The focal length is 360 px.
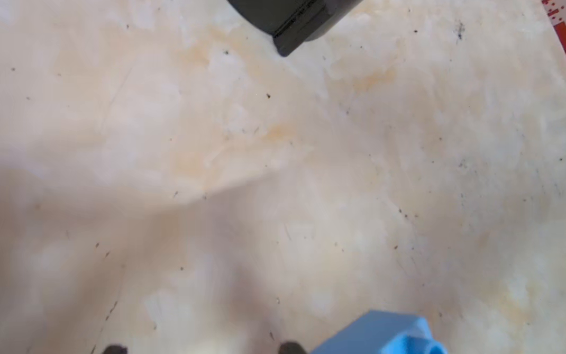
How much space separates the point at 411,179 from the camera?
262 mm

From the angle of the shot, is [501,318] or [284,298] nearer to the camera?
[284,298]

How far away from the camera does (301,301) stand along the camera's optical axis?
0.187 m

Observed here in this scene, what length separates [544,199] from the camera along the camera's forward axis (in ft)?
1.196

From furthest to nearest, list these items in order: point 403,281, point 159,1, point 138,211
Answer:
point 403,281 → point 159,1 → point 138,211

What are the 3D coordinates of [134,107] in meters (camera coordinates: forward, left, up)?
(0.152, 0.068, 0.030)

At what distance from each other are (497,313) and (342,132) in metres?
0.159

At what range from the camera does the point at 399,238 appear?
24.2 cm

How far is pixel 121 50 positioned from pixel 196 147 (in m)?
0.056

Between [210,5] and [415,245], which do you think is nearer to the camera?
[210,5]

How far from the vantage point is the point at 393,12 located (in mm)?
298

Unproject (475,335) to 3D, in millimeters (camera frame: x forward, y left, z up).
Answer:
(264, -115, -93)

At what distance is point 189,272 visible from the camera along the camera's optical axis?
153mm

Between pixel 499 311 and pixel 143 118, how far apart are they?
265 mm

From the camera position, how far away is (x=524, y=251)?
1.060ft

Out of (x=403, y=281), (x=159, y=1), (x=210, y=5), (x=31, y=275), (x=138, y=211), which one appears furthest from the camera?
(x=403, y=281)

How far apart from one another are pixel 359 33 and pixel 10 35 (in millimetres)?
220

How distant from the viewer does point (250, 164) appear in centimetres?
18.6

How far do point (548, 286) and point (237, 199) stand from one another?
27.5cm

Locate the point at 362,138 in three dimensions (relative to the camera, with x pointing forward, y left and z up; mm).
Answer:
(242, -47, 23)

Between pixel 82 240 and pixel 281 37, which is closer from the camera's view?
pixel 82 240

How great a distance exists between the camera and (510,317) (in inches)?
11.46

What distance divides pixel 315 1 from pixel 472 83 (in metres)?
0.204
